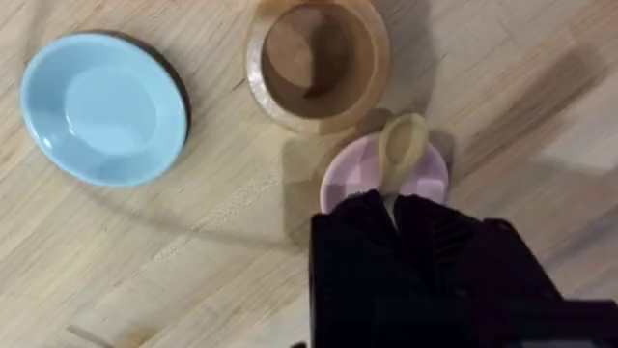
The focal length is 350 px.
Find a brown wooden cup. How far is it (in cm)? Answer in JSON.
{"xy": [317, 63], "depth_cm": 18.5}
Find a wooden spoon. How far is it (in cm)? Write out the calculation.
Location: (401, 145)
Edge pixels: (403, 112), (403, 183)
Size in pixels = 183 − 112 = 71 px
Actual size ≈ 4.2 cm
Distance = focal length × actual size ÷ size in pixels = 350 × 4.2 ÷ 71 = 20.7 cm
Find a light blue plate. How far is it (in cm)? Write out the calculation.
Location: (102, 106)
Edge pixels: (105, 30), (105, 185)
Size in pixels = 185 − 30 = 155 px
Actual size ≈ 8.0 cm
Distance = focal length × actual size ÷ size in pixels = 350 × 8.0 ÷ 155 = 18.1 cm
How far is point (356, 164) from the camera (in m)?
0.209
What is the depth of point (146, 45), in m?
0.179
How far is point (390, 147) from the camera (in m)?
0.206
